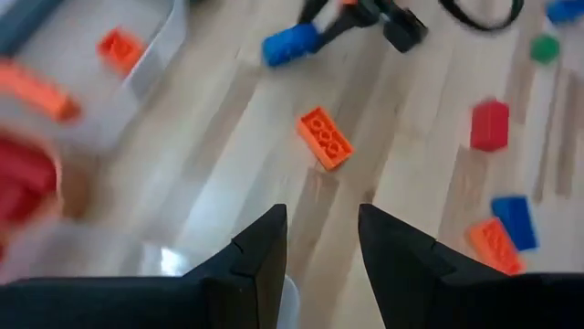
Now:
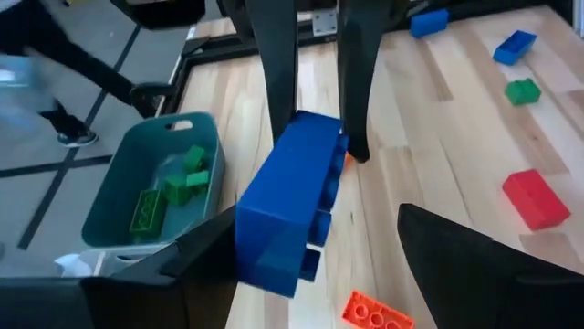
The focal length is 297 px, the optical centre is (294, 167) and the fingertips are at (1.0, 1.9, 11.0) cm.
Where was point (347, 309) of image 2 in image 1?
[307, 116]
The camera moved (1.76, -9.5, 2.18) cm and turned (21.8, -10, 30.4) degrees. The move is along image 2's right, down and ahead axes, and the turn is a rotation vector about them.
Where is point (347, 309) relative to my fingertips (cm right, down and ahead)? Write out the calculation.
Same point in image 1: (307, 116)
Lens distortion: small
With the camera's turn undone = (307, 116) rotated by (-21.8, 10, -30.4) degrees = (360, 212)
Parallax in y = 212 - 309 = -97 px
Pixels from centre = 212 - 167 = 45 px
Depth = (focal length * move down - pixels from centre * move ahead) / parallax = (297 * (-9.5) - 45 * 2.18) / (-97) = (-2821.5 - 98.1) / (-97) = -2919.6 / (-97) = 30.1 cm
Right of the camera = (x - centre x) * depth / focal length = (347 - 294) * 30.1 / 297 = 5.4 cm
Down from the camera = (y - centre y) * depth / focal length = (309 - 167) * 30.1 / 297 = 14.4 cm
From the fingertips = (right, down, depth) - fingertips = (5.4, 14.4, 30.1) - (1.0, 1.9, 11.0) = (4.4, 12.5, 19.1) cm
Between the fingers? no
